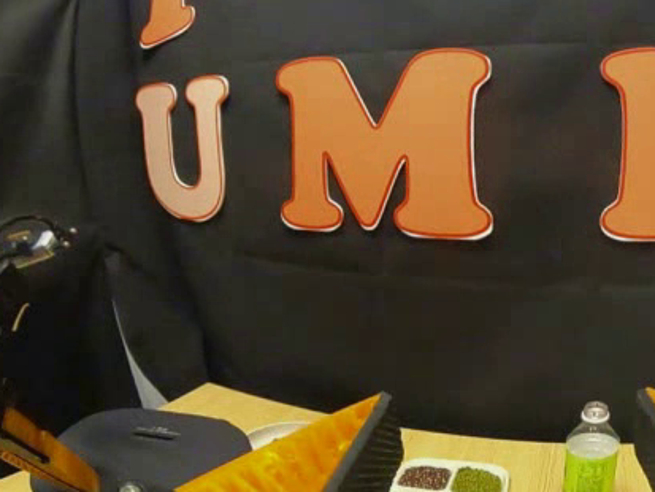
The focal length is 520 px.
Operator: Looking at this photo, would you say point x=252, y=361 is nearer to the camera than point x=313, y=259? Return a boolean.
Robot: False
Operator: How far apart, point to point, are point x=187, y=386 and point x=271, y=94, in m?
Robot: Approx. 0.793m
Operator: Is point x=511, y=103 nearer than 0.8m to the camera or not? Return a boolean.
Robot: True
Operator: I'm trying to tell which is farther from the camera, point x=187, y=386 or point x=271, y=94.
Robot: Point x=187, y=386
Operator: Distance of point x=417, y=432 from the lens, in m?
Robot: Approx. 0.797m
Operator: Point x=313, y=259 from point x=252, y=361, distance, in m?
Robot: Approx. 0.308m
Operator: Please tell me the depth of point x=554, y=275 as seen from the camera. [m]
Robot: Approx. 0.677m
Operator: how far between point x=554, y=275 and point x=511, y=103
[m]
Robot: Approx. 0.292m
